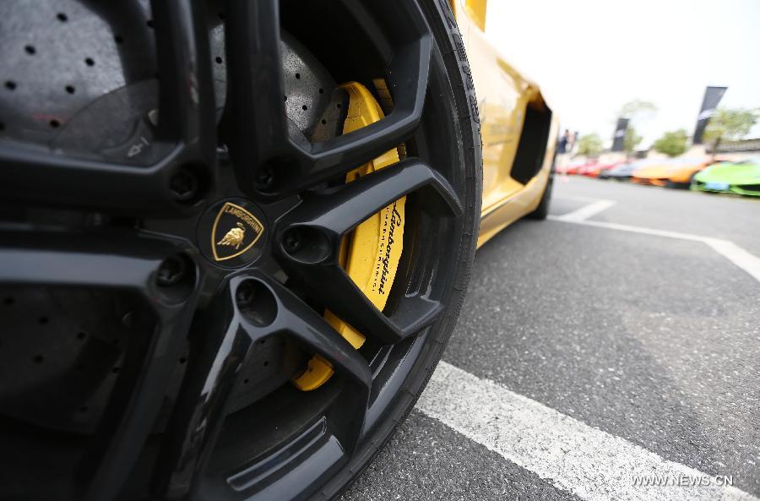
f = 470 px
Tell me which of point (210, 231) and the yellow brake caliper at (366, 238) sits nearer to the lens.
Point (210, 231).
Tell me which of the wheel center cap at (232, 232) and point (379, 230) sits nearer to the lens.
The wheel center cap at (232, 232).
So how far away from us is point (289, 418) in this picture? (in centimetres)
48.8 centimetres.
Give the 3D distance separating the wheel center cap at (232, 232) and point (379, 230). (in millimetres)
163 millimetres.
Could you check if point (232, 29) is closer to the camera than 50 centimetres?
Yes.
